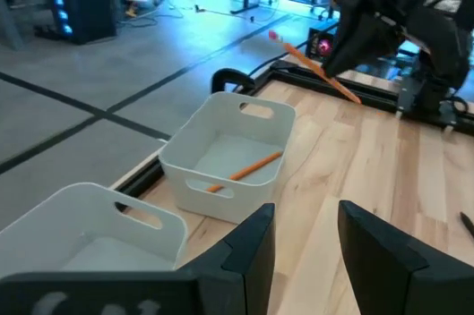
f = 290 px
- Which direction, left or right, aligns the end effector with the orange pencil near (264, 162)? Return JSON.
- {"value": "left"}
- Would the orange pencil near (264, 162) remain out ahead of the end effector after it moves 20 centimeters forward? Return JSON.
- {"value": true}
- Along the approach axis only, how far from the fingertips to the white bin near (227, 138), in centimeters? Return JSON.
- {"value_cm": 39.3}
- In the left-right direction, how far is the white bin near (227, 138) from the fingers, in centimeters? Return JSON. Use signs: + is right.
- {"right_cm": -10.1}
